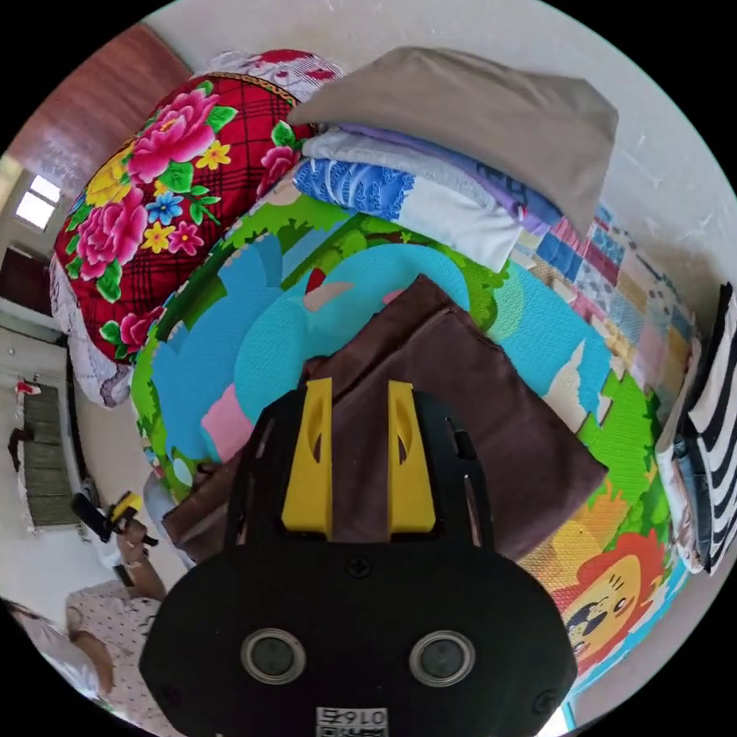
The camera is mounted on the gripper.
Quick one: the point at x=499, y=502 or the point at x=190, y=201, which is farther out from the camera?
The point at x=190, y=201
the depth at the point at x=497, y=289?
33.2 cm
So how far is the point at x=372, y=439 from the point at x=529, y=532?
25.8 cm
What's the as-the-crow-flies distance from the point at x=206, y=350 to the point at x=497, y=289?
53.5 cm
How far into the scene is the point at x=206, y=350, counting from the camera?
40.8 cm
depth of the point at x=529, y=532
22.7 cm
